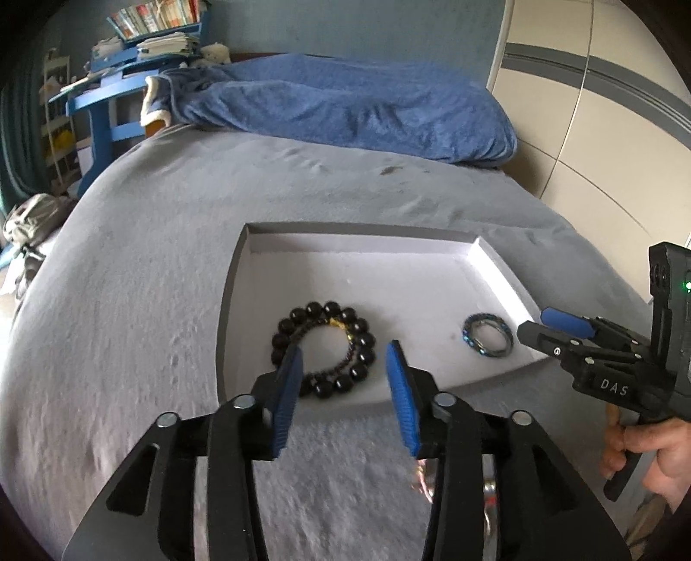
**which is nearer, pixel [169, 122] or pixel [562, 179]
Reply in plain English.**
Measured from the camera, the closer of pixel [169, 122] and pixel [562, 179] is pixel [169, 122].

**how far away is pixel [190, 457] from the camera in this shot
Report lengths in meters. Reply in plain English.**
The image puts pixel [190, 457] at a depth of 0.058 metres.

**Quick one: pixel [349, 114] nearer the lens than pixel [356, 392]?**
Nope.

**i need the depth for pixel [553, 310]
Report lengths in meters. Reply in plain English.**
Pixel [553, 310] is at a depth of 0.192 metres.

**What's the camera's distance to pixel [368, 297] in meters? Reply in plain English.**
The distance between the lens and pixel [368, 297] is 0.252 metres.

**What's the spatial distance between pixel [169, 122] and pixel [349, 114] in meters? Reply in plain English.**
As the crow flies, pixel [169, 122] to pixel [349, 114] is 0.587 metres.

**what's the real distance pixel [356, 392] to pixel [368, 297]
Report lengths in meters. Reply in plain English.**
Pixel [356, 392] and pixel [368, 297] sit about 0.099 metres from each other.

